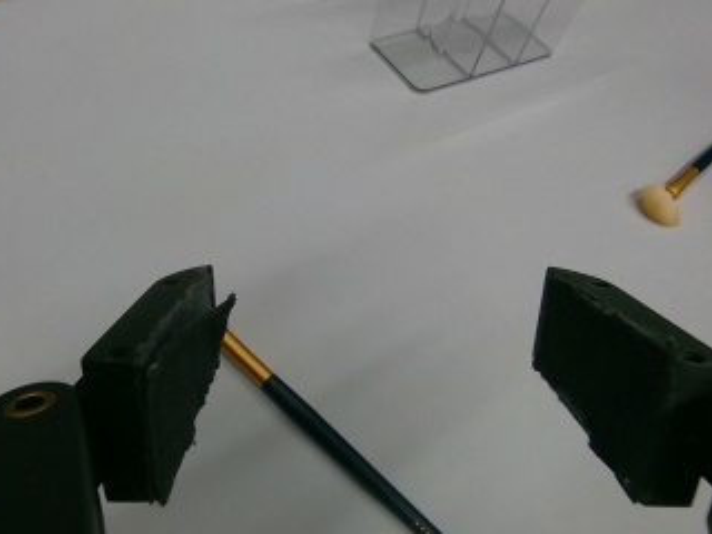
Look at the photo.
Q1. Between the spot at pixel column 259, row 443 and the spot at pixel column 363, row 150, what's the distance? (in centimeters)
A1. 16.4 centimeters

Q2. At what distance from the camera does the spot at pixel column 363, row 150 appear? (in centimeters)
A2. 26.8 centimeters

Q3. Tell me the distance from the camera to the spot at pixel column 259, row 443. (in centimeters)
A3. 17.7 centimeters

